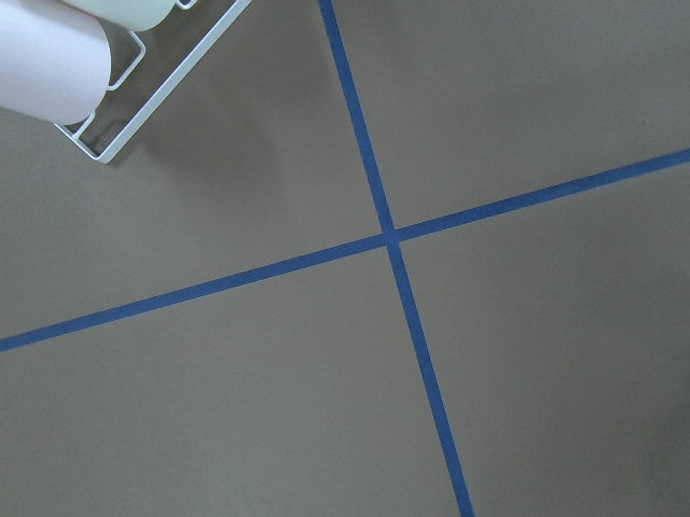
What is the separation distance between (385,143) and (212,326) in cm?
19.7

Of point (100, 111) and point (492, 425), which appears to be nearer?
point (492, 425)

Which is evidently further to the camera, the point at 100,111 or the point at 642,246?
the point at 100,111

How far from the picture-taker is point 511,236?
378 mm

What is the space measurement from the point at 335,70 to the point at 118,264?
23.1 cm

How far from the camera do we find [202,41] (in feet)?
1.27

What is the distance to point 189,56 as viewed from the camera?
388 mm

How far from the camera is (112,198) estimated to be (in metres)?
0.40

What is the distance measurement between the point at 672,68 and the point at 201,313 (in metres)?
0.40

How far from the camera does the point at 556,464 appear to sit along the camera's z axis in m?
0.37

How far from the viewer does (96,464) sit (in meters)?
0.40

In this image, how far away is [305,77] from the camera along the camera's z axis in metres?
0.39

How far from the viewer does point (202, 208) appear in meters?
0.40

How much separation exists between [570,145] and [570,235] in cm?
6.7

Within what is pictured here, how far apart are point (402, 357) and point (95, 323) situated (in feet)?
0.81

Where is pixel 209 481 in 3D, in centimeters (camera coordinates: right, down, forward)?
(-10.7, 17.4, 39.4)

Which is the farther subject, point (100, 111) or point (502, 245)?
point (100, 111)

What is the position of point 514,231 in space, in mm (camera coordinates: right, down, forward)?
(127, -23, 378)

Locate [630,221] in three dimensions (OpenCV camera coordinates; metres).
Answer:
(0.211, -0.030, 0.371)

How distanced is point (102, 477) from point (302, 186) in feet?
0.93

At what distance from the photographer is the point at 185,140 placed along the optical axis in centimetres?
39.9
